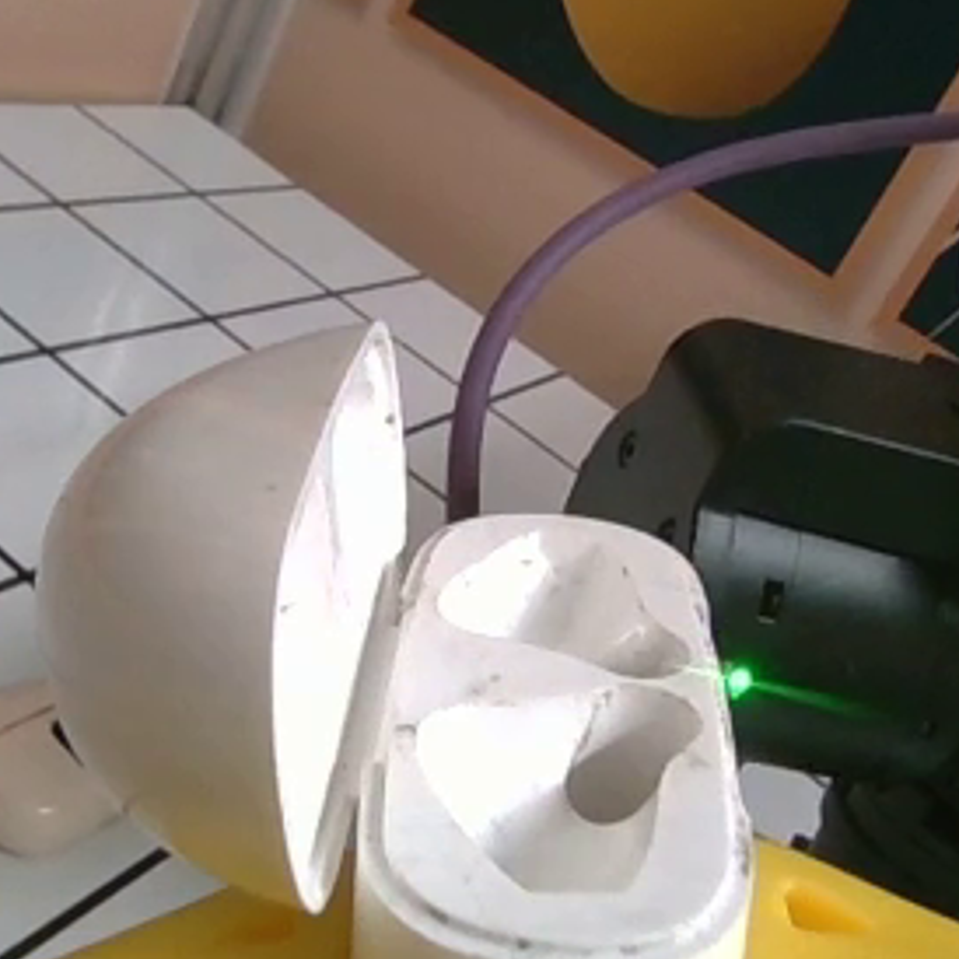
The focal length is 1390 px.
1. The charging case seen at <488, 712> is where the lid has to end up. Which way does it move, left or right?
right
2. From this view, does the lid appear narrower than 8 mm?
no
